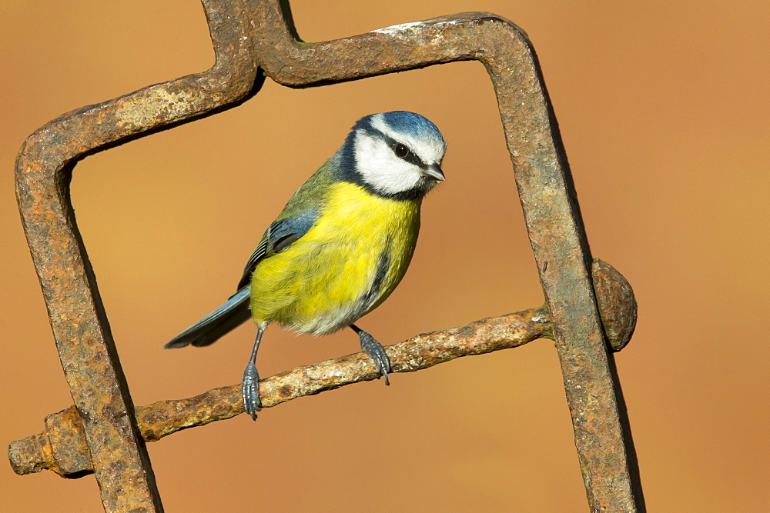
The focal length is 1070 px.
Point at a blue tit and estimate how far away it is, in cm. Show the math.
Location: (336, 242)
Edges: (244, 406), (431, 122)
Span in pixels = √((431 − 244)² + (406 − 122)²) = 340 px
Actual span ≈ 11.6 cm
Distance from the camera = focal length × actual span ÷ span in pixels = 1070 × 11.6 ÷ 340 = 36.5 cm
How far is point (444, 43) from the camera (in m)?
0.251
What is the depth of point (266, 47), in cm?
25.6
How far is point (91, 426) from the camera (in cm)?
26.1
